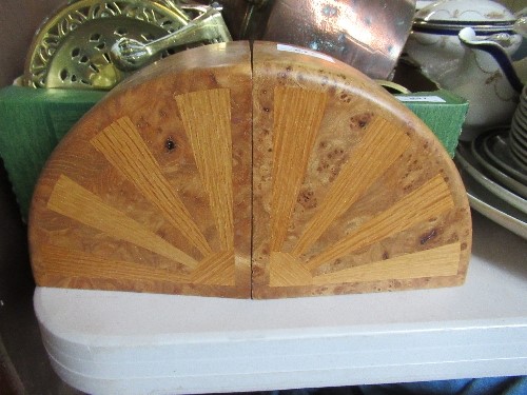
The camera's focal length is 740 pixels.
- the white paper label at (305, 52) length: 3.9 centimeters
